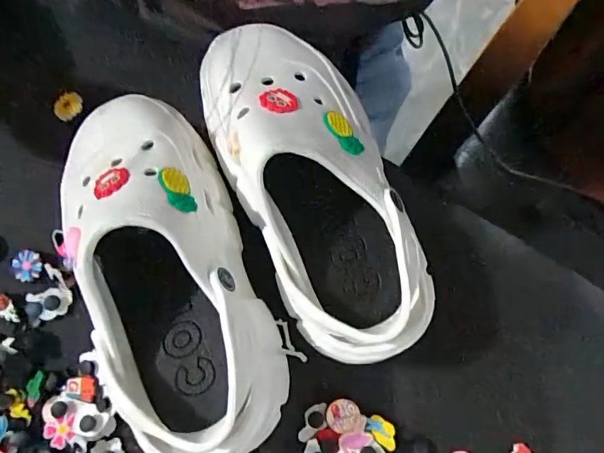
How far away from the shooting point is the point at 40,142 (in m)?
0.39

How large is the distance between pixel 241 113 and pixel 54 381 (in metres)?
0.24

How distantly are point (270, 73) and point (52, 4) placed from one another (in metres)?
0.24

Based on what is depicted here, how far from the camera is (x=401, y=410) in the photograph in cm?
32.9

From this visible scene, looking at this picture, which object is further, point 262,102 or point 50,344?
point 50,344

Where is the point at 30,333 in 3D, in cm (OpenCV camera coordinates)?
(-20.9, 8.2, 33.9)

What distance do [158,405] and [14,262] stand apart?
18.5cm

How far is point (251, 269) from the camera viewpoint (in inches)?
12.74

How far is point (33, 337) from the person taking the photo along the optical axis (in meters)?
0.34

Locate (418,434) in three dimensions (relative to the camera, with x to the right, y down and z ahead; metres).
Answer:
(0.086, 0.154, 0.325)

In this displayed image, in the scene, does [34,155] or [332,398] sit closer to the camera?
[332,398]

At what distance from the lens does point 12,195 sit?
0.38 metres

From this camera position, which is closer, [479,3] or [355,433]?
[355,433]

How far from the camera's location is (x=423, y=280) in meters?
0.28

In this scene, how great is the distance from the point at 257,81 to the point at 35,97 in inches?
8.64

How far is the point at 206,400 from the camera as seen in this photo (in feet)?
0.85

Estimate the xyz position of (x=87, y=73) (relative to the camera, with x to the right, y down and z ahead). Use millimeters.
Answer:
(-200, -143, 411)

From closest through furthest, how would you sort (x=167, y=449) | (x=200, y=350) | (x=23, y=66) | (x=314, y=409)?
(x=167, y=449), (x=200, y=350), (x=314, y=409), (x=23, y=66)

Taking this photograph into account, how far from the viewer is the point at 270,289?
0.32m

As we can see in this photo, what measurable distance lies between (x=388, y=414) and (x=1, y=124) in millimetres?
393

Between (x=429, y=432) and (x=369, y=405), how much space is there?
0.05 metres

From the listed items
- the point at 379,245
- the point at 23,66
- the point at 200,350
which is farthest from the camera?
the point at 23,66

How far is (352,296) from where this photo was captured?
29.0 cm
